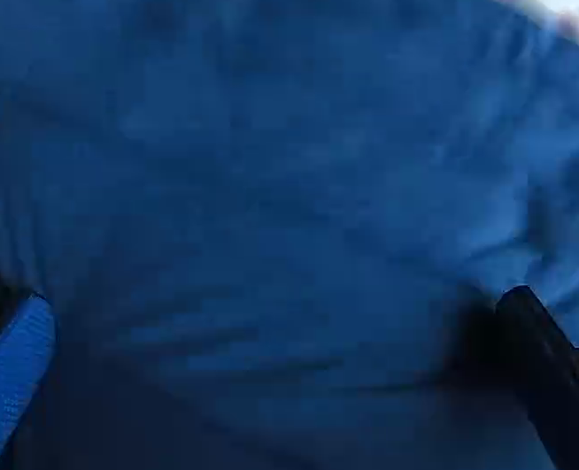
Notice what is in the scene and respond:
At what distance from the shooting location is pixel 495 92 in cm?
15.7

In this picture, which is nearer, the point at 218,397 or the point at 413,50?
the point at 218,397

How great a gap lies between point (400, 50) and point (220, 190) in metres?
0.076

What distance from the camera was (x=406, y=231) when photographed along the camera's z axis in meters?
0.126

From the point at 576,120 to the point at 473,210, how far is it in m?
0.061

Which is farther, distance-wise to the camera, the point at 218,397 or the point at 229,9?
the point at 229,9

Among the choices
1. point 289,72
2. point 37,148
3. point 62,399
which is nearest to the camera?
point 62,399

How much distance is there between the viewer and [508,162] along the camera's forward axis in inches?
5.62

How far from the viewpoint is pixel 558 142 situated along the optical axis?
150mm

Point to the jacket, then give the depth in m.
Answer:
[318,139], 0.139 m

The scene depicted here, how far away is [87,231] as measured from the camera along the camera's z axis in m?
0.117

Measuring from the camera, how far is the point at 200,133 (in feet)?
0.448

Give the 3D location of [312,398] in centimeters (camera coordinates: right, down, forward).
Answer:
(0.5, 3.2, 10.3)

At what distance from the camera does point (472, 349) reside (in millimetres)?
112

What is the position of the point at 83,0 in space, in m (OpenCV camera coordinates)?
(-0.071, -0.079, 0.165)

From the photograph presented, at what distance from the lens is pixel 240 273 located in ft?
0.379

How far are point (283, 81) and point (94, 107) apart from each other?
53mm
